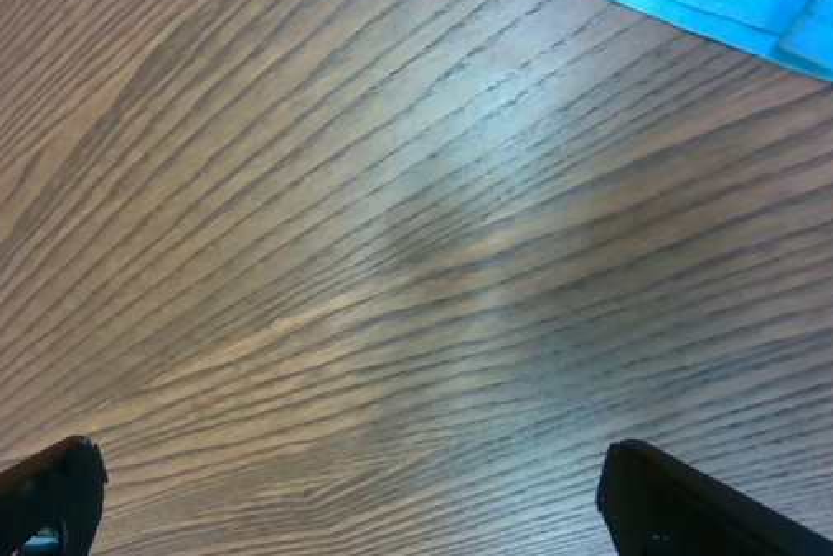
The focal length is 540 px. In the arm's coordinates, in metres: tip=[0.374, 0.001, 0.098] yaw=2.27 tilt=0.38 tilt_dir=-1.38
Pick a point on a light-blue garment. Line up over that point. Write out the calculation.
Light-blue garment: pixel (752, 9)
Spot straight below the gripper: (451, 297)
Error right in the image ~ 0.077 m
Error up in the image ~ 0.090 m
Image right, in the arm's axes = (cos(yaw), sin(yaw)) = (cos(2.27), sin(2.27)) = (-0.644, 0.765)
Image up, in the arm's axes = (-sin(yaw), cos(yaw)) = (-0.765, -0.644)
Move = error right * image right + error up * image up = 0.077 * (-0.644, 0.765) + 0.090 * (-0.765, -0.644) = (-0.118, 0.001) m
Goal = tip + move = (0.374, 0.001) + (-0.118, 0.001) = (0.256, 0.002) m
Length of the move = sqrt((-0.118)**2 + 0.001**2) = 0.118 m
Lined up before moving (within 0.02 m)? 0.118 >= 0.02, so no
